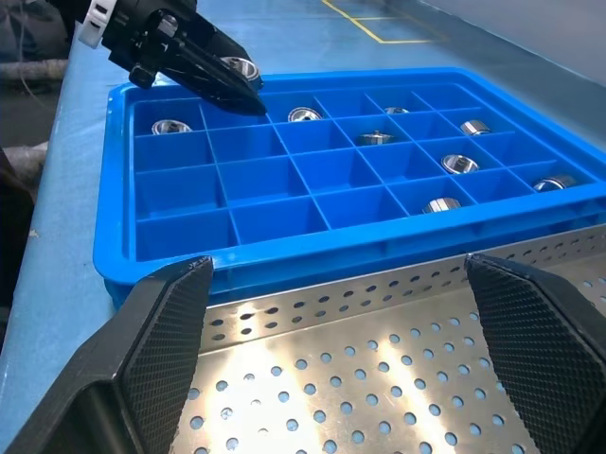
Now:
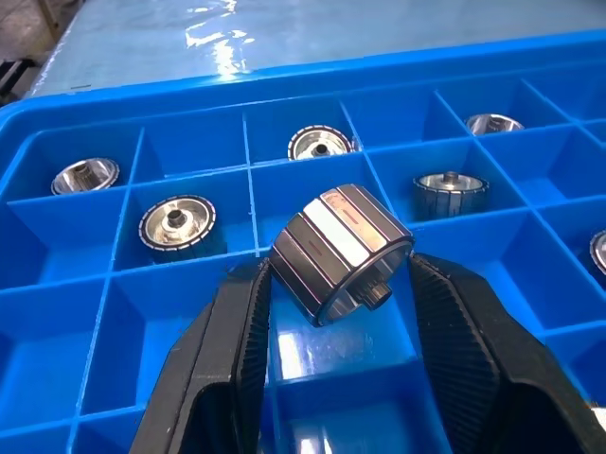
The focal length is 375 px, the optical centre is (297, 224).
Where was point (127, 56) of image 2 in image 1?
hidden
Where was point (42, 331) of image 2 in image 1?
[163, 188]
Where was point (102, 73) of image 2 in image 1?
[119, 78]
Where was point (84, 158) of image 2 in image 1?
[160, 114]
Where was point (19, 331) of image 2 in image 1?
[153, 186]
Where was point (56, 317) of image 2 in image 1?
[173, 178]
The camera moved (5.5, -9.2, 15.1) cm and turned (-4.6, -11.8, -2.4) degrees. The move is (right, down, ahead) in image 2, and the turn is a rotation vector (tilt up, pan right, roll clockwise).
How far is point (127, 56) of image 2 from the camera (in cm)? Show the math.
Same point in image 1: hidden, so can't triangulate
Estimated depth ≈ 34.3 cm
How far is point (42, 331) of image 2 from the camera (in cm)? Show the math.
Same point in image 1: (163, 188)
Lens distortion: small
Without the rotation = (163, 188) rotated by (4.6, 11.8, 2.4) degrees = (246, 156)
Disparity in x = 246 - 42 = 204 px
Pixels from centre = 246 - 297 = -51 px
Depth = (focal length × move right - pixels from centre × move ahead) / disparity = (375 × 5.5 - (-51) × 15.1) / 204 = (2062.5 - (-770.1)) / 204 = 2832.6 / 204 = 13.9 cm
